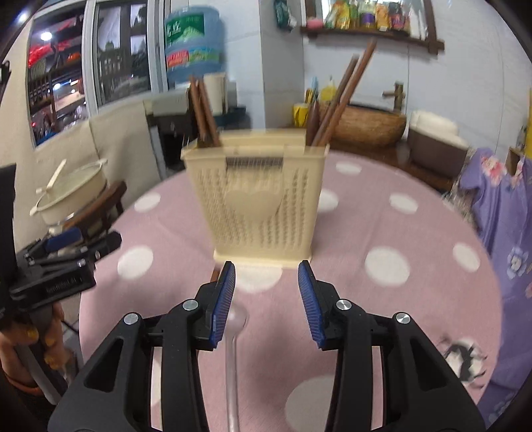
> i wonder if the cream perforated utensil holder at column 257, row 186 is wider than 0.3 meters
No
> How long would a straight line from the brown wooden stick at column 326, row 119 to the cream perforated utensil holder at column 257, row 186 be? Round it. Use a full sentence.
The distance of the brown wooden stick at column 326, row 119 from the cream perforated utensil holder at column 257, row 186 is about 0.10 meters.
